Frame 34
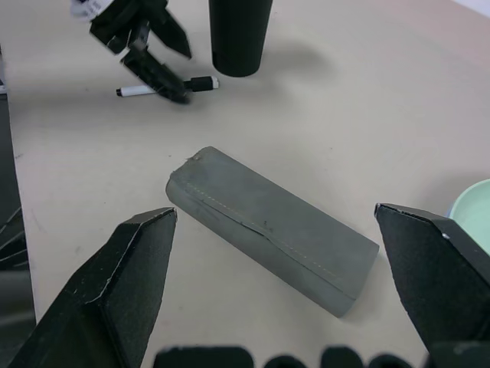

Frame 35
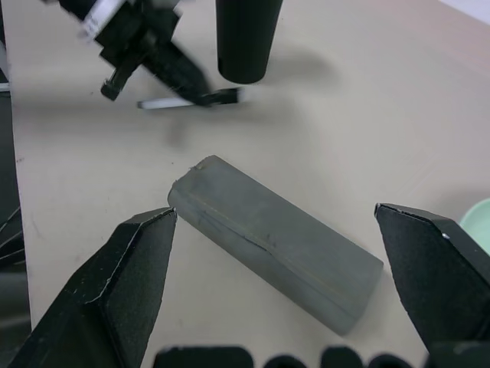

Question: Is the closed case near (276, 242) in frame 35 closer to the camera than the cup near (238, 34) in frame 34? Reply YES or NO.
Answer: YES

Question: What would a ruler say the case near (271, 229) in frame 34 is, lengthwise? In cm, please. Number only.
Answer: 15.8

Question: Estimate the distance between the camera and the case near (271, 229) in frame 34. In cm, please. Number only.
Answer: 21.7

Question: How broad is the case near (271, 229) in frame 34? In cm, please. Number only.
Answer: 5.5

